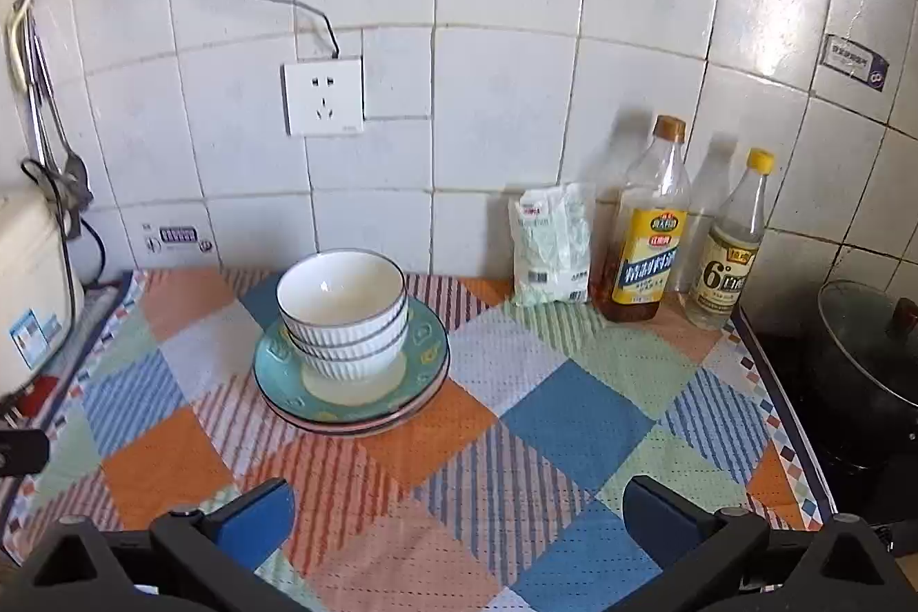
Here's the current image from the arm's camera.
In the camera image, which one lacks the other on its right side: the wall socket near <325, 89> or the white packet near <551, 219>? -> The white packet.
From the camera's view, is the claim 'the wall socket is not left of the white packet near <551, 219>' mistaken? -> Yes.
